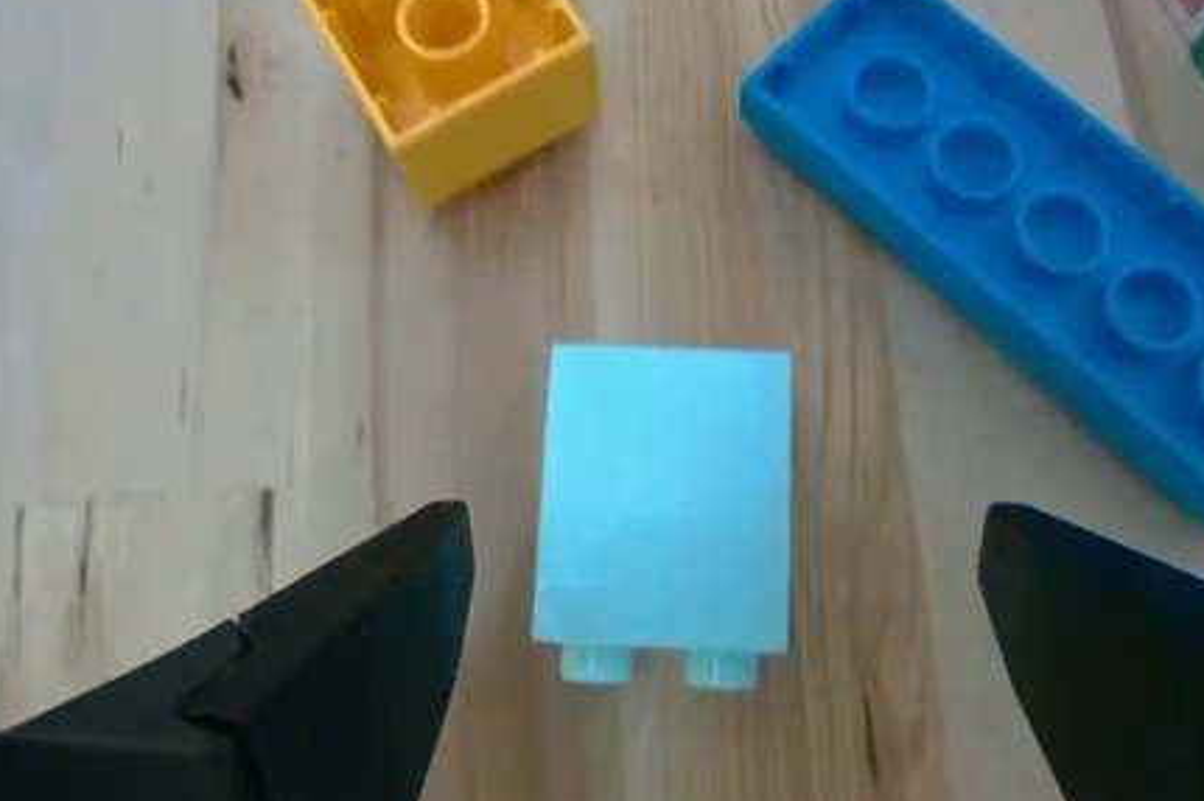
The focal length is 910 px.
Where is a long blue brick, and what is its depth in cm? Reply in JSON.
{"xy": [1068, 287], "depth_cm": 12.8}
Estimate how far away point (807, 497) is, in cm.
13.1
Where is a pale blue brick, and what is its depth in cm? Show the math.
Pixel: (667, 516)
Edges: (659, 649), (672, 347)
Size in pixels = √((672 - 659)² + (649 - 347)²) = 302 px
Physical size ≈ 3.9 cm
Distance from the camera = focal length · physical size / size in pixels = 910 · 3.9 / 302 = 11.8 cm
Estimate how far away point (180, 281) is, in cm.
14.1
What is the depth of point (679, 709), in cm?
12.4
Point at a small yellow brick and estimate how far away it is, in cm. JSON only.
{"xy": [446, 35], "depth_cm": 13.2}
